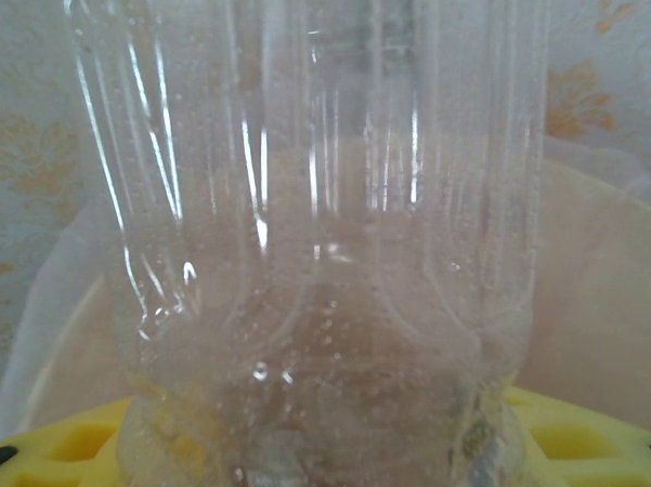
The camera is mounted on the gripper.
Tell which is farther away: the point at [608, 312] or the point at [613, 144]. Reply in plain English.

The point at [613, 144] is the more distant one.

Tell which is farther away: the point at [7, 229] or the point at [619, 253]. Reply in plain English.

The point at [7, 229] is the more distant one.

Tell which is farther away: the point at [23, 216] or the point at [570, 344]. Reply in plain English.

The point at [23, 216] is the more distant one.

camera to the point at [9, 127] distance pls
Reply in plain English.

Around 21.4 cm.

